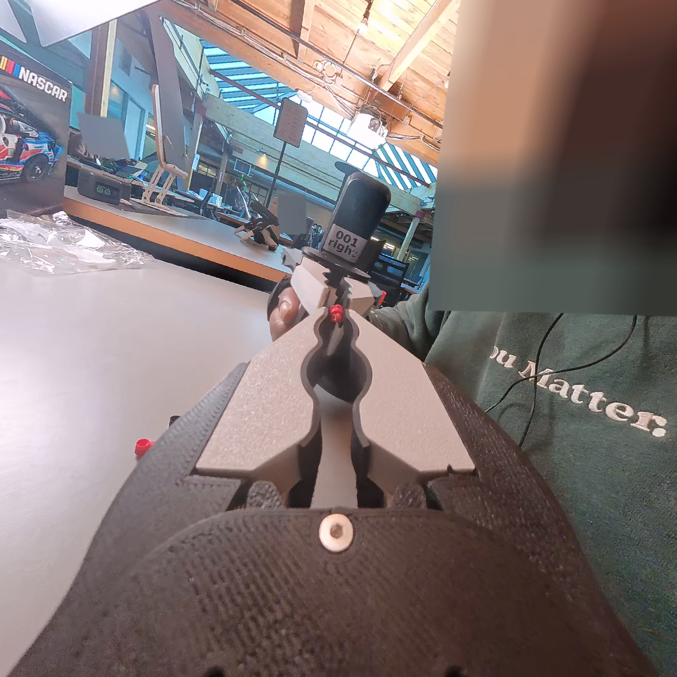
which one is more distant the spot at pixel 168,100 or the spot at pixel 176,337 Answer: The spot at pixel 168,100.
which one is more distant the spot at pixel 419,34 or the spot at pixel 26,572 Answer: The spot at pixel 419,34.
which one is more distant the spot at pixel 145,418 or the spot at pixel 573,369 Answer: The spot at pixel 145,418.
How far into the scene is the spot at pixel 592,567, counting from the camera? Answer: 0.159 meters.
